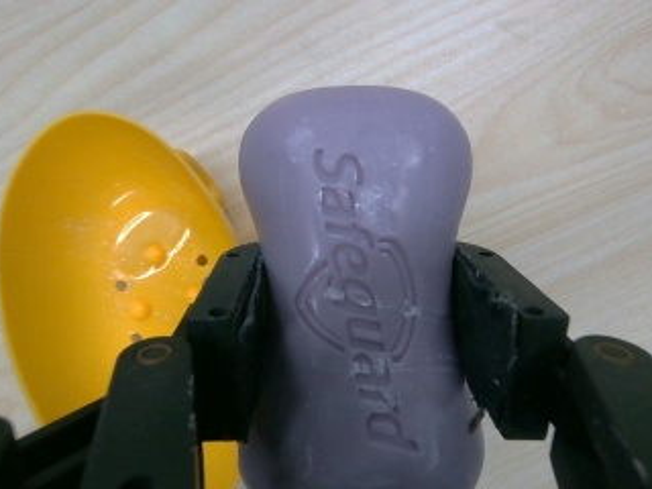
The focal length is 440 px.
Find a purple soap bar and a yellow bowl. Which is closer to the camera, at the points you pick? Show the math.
Purple soap bar: at (369, 241), depth: about 8.2 cm
Yellow bowl: at (115, 235), depth: about 16.0 cm
Depths: 8.2 < 16.0
Closer to the camera: purple soap bar
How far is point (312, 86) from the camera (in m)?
0.184
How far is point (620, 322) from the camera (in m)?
0.190
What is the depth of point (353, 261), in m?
0.081
